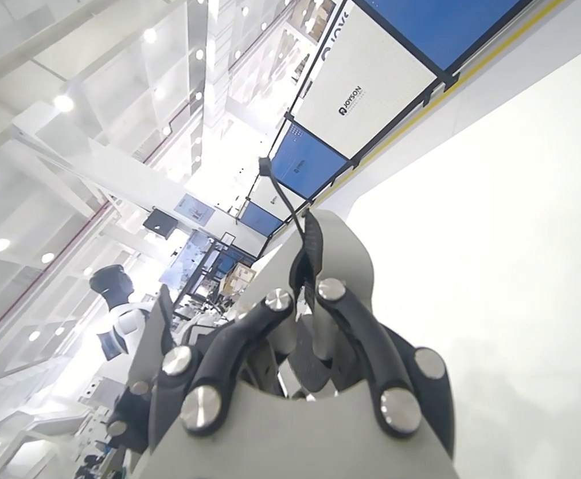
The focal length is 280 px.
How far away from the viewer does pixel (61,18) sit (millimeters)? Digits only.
3312

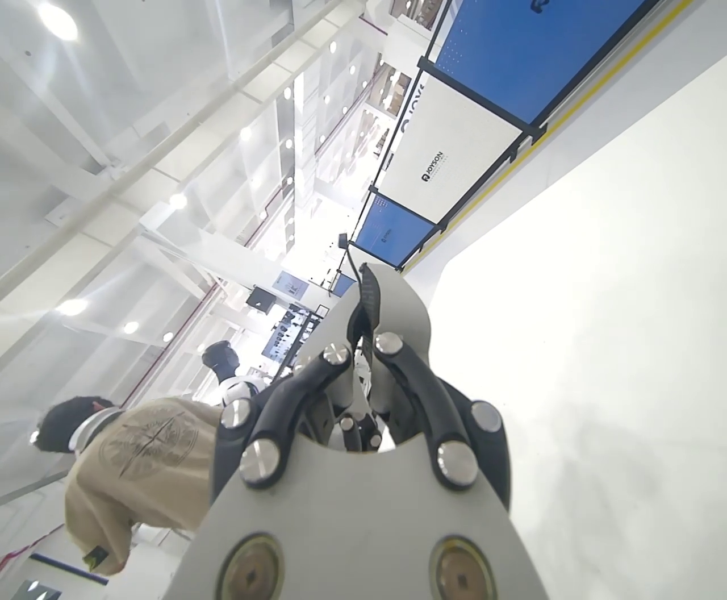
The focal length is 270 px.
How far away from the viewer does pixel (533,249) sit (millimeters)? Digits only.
412

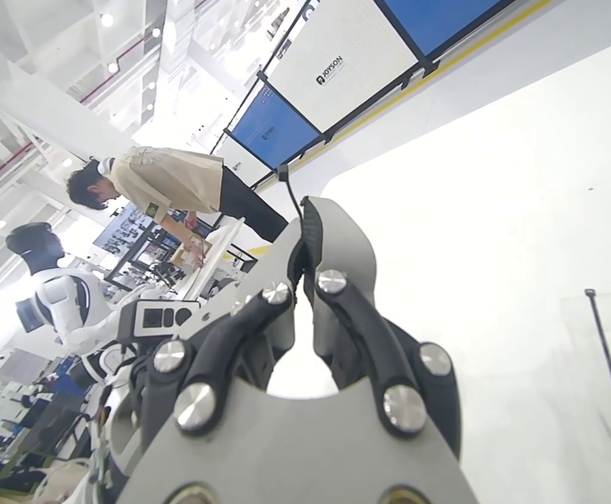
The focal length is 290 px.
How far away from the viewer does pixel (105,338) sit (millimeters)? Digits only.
1298

